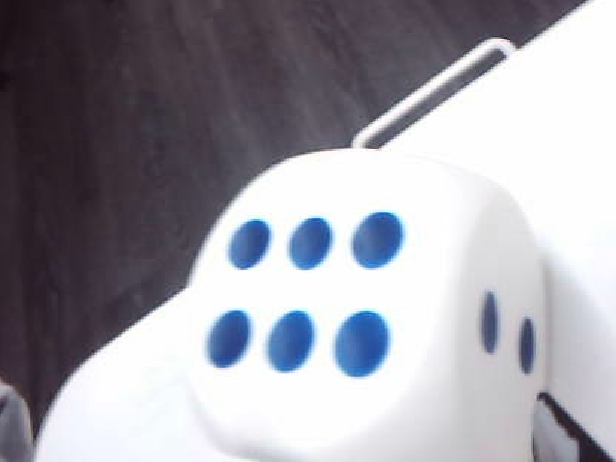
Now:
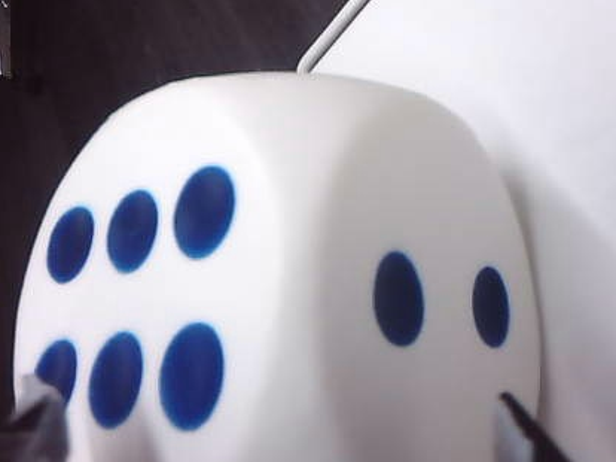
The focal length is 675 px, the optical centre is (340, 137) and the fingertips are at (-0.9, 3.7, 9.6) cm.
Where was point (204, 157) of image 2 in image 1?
[377, 205]
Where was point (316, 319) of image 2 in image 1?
[453, 322]
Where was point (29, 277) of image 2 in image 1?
[204, 259]
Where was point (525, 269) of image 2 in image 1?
[544, 324]
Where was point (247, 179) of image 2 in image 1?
[412, 225]
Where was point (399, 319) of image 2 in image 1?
[488, 336]
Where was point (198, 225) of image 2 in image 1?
[373, 248]
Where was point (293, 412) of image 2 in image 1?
[436, 378]
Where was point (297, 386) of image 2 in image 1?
[440, 363]
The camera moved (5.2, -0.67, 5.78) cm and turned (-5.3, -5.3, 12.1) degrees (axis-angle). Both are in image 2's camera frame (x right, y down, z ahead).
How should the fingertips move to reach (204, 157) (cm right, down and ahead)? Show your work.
Match in image 1: (377, 205)
Lens distortion: small
With the camera's turn undone = (377, 205) rotated by (5.3, 5.3, -12.1) degrees = (446, 127)
Disparity in x = 446 − 204 = 242 px
Pixels from centre = 446 − 340 = 106 px
Depth = (focal length × move right − pixels from centre × move ahead) ÷ disparity = (675 × 5.2 − 106 × 5.78) ÷ 242 = (3510 − 612.68) ÷ 242 = 2897.32 ÷ 242 = 12.0 cm
Right of the camera = (x − centre x) × depth ÷ focal length = (204 − 340) × 12.0 ÷ 675 = -2.4 cm
Down from the camera = (y − centre y) × depth ÷ focal length = (157 − 137) × 12.0 ÷ 675 = 0.4 cm
From the fingertips = (right, down, depth) − fingertips = (-2.4, 0.4, 12.0) − (-0.9, 3.7, 9.6) = (-1.5, -3.3, 2.4) cm
Would closing now pinch that exact spot? no
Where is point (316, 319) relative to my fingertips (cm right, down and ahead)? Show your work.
Match in image 1: (453, 322)
Lens distortion: small
With the camera's turn undone = (453, 322) rotated by (5.3, 5.3, -12.1) degrees = (545, 226)
Disparity in x = 545 − 316 = 229 px
Pixels from centre = 545 − 340 = 205 px
Depth = (focal length × move right − pixels from centre × move ahead) ÷ disparity = (675 × 5.2 − 205 × 5.78) ÷ 229 = (3510 − 1184.9) ÷ 229 = 2325.1 ÷ 229 = 10.2 cm
Right of the camera = (x − centre x) × depth ÷ focal length = (316 − 340) × 10.2 ÷ 675 = -0.4 cm
Down from the camera = (y − centre y) × depth ÷ focal length = (319 − 137) × 10.2 ÷ 675 = 2.8 cm
From the fingertips = (right, down, depth) − fingertips = (-0.4, 2.8, 10.2) − (-0.9, 3.7, 9.6) = (0.5, -0.9, 0.6) cm
Would closing now pinch that exact spot? maybe
